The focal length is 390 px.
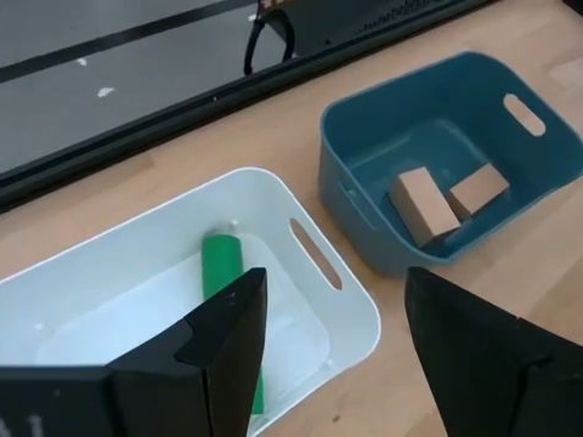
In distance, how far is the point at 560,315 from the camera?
1.088 feet

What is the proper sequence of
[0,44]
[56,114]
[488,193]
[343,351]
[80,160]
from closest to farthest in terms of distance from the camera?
[343,351]
[80,160]
[488,193]
[56,114]
[0,44]

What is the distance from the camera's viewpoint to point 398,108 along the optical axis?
0.35 m

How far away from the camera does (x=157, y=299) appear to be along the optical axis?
28.9 centimetres

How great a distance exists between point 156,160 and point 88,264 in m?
0.13

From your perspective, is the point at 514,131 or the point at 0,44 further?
the point at 0,44

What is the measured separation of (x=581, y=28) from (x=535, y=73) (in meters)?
0.15

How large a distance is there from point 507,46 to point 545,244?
0.932ft

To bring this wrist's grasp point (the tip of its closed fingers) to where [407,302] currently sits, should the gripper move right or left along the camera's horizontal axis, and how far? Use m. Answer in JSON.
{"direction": "right", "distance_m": 0.019}

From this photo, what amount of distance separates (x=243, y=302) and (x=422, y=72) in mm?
314

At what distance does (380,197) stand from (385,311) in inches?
4.17

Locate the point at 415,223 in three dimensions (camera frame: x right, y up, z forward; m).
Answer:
(0.106, -0.005, 0.332)

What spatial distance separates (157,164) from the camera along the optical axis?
0.34 m

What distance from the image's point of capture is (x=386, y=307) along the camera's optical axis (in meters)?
0.31

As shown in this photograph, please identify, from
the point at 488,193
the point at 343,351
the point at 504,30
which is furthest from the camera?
the point at 504,30

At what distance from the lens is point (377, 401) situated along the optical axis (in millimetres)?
277

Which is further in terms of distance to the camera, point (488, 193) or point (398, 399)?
point (488, 193)

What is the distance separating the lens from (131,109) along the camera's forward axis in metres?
1.47

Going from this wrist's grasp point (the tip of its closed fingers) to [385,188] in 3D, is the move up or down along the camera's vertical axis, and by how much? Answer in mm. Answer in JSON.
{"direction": "up", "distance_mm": 48}

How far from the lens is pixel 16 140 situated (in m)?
1.34

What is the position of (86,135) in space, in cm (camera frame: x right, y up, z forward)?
(-71.8, 29.2, 138.6)

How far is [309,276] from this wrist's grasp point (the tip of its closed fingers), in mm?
175

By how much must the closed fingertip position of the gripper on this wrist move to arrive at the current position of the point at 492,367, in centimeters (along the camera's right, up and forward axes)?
(2.2, -0.5, -4.4)

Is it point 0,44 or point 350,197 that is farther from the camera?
point 0,44

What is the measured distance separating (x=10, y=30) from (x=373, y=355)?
1933 mm

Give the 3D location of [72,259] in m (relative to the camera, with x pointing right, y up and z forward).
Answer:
(-0.124, -0.023, 0.223)

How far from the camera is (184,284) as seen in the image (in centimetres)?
29.8
